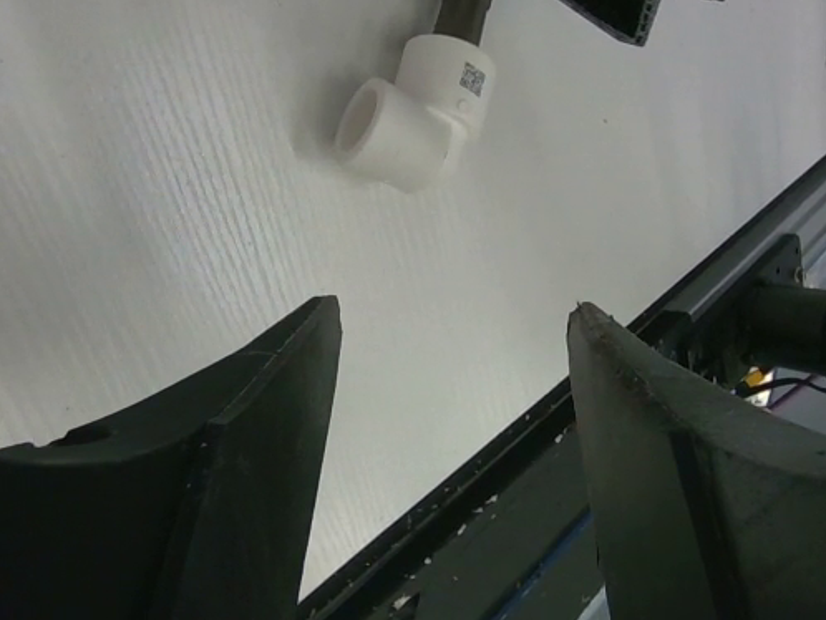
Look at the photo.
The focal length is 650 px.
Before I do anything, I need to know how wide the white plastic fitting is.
I'd put it at 41 mm.

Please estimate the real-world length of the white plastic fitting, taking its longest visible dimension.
It's about 61 mm long.

